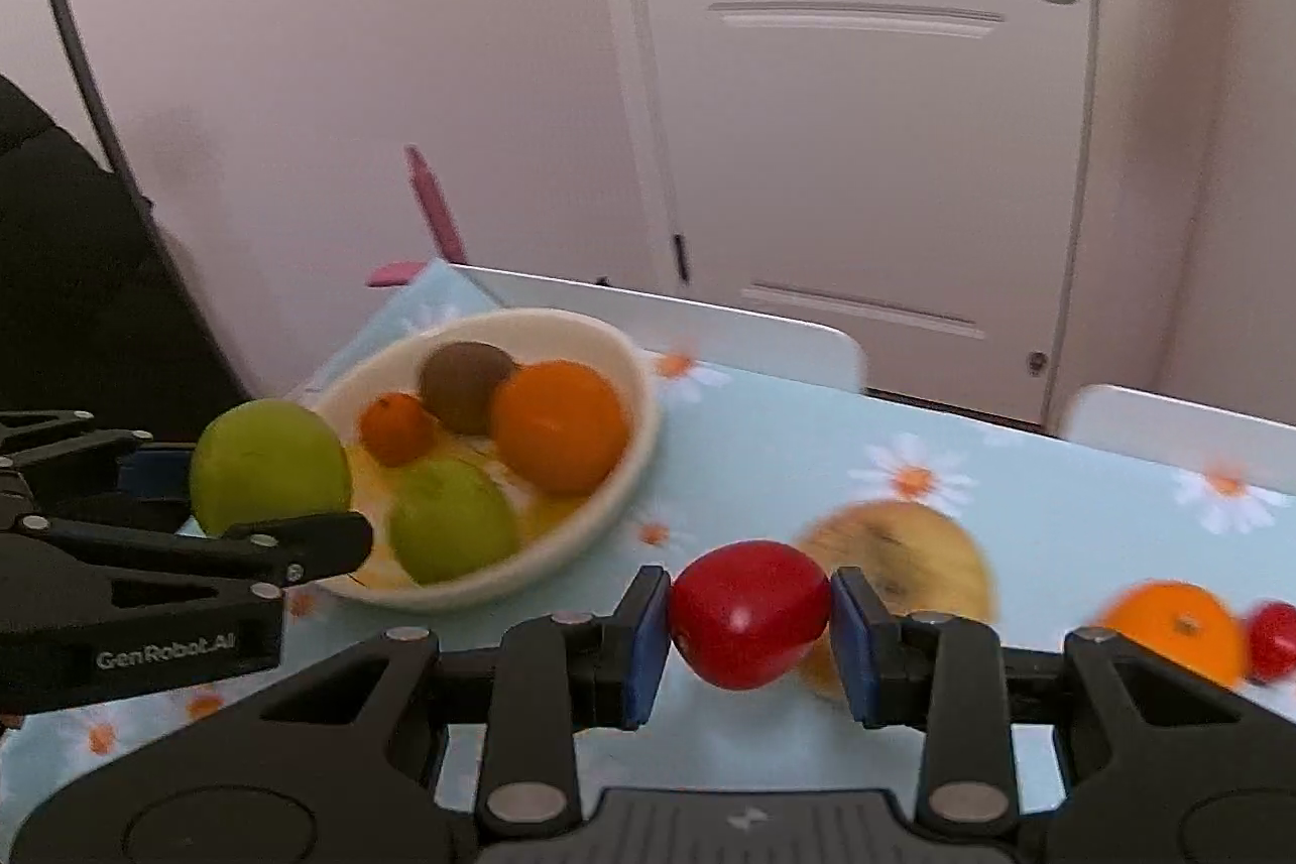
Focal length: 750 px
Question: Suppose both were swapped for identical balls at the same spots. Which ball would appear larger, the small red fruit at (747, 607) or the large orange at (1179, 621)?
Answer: The small red fruit

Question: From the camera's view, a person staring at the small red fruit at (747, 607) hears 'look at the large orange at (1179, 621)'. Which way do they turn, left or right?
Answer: Right

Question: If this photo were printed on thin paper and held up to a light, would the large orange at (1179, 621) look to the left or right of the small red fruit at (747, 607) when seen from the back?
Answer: Left

